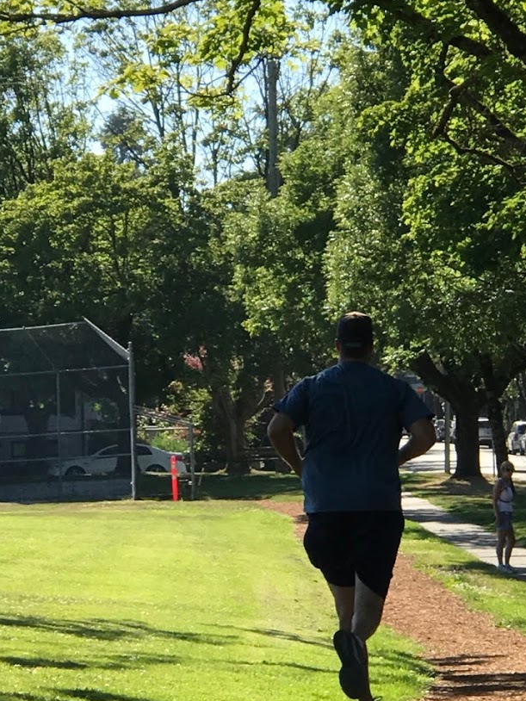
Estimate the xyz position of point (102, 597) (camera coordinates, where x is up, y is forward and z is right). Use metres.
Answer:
(-3.01, 18.33, -1.97)

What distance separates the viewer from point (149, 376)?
53222 mm

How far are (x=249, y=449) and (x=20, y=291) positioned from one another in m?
18.5

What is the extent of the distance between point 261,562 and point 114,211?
29.9 metres

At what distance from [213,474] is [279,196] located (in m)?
16.0

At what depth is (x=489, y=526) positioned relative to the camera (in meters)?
37.7

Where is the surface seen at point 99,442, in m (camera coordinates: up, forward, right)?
(-2.56, 42.01, -4.56)

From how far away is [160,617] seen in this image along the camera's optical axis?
55.0ft

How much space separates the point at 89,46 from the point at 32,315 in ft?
43.6

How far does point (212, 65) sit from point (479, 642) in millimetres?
6912

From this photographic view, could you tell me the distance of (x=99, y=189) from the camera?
174 feet

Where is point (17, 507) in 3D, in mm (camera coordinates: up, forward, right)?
(-4058, 38802, -6340)

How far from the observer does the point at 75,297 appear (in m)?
51.1

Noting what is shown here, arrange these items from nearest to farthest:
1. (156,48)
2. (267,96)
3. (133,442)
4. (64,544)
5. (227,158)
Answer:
1. (156,48)
2. (64,544)
3. (133,442)
4. (267,96)
5. (227,158)

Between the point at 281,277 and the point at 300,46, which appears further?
the point at 281,277

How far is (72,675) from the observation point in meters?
11.9

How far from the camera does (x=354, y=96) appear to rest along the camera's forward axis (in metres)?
34.3

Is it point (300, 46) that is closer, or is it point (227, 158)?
point (300, 46)

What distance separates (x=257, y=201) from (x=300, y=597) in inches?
1206

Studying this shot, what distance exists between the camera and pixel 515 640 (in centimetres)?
1684

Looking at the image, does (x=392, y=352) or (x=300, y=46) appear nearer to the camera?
(x=300, y=46)

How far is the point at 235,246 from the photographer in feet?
167

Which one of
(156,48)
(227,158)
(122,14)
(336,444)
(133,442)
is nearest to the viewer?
(336,444)
